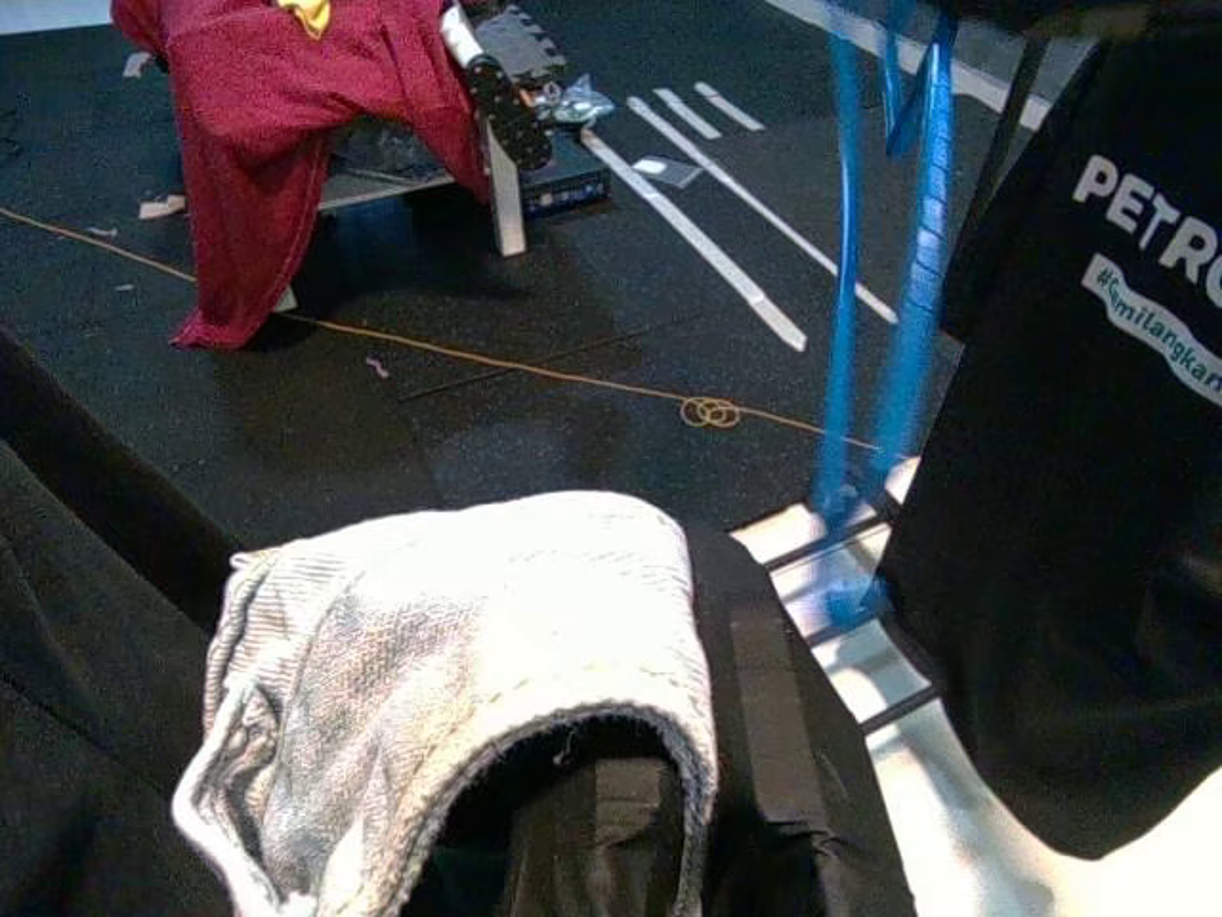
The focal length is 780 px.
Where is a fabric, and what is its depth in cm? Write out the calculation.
Location: (1051, 568)
Edge pixels: (1051, 119), (1051, 845)
Span in pixels = 845 - 119 = 726 px
Actual span: about 64.7 cm
Distance from the camera = focal length * actual span / span in pixels = 780 * 64.7 / 726 = 69.5 cm
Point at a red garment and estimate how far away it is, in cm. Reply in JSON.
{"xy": [264, 90], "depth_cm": 105.5}
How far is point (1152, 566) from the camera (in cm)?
56.6
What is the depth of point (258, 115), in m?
1.044
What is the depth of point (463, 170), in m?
1.167
